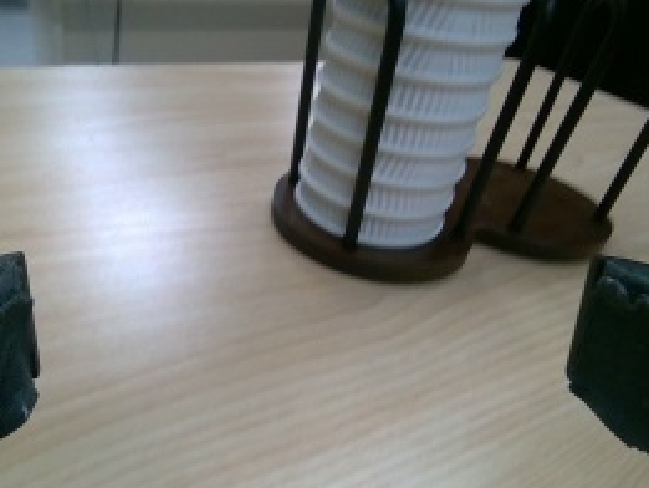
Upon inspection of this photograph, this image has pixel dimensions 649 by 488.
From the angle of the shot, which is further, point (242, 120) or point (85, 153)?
point (242, 120)

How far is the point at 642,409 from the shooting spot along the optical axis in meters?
0.081

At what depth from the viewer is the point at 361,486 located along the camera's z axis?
0.167 meters

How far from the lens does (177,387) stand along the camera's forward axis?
0.598ft

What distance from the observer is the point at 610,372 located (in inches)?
3.37

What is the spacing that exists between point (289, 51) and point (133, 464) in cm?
176.3

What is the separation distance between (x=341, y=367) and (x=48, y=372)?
0.107 m

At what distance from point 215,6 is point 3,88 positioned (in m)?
1.317

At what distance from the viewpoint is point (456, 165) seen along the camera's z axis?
257mm

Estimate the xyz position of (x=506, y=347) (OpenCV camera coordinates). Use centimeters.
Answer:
(7.6, 4.4, 24.1)

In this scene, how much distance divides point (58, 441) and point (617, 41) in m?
0.273

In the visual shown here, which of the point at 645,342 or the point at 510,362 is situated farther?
the point at 510,362

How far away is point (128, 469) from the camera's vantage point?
152 millimetres

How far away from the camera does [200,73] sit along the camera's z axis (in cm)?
47.9

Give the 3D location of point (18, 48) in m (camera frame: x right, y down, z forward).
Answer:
(-1.461, -0.940, 2.426)

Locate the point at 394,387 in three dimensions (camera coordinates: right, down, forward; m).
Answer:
(0.025, 0.054, 0.206)

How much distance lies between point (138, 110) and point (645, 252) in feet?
1.109

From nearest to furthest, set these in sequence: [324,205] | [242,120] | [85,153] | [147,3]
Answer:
1. [324,205]
2. [85,153]
3. [242,120]
4. [147,3]

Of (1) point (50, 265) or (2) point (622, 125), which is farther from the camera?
(2) point (622, 125)

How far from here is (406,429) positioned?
19.0cm

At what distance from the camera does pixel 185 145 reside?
34.5cm

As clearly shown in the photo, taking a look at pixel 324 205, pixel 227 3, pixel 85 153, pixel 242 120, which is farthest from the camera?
pixel 227 3

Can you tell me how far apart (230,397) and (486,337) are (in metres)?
0.118
